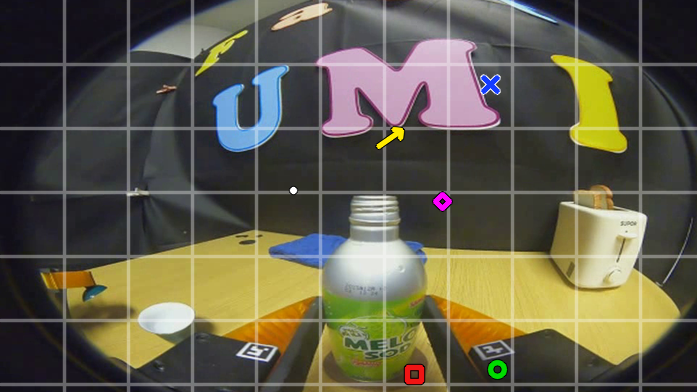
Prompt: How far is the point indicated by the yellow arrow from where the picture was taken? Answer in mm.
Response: 403

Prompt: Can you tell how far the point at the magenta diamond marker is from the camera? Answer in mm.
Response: 413

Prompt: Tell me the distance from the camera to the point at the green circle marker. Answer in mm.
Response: 35

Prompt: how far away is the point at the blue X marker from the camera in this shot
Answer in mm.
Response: 290

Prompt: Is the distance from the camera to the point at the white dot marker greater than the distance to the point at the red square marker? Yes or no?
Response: yes

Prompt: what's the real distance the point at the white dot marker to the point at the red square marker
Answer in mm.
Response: 519

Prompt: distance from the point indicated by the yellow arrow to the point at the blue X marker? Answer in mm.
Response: 225

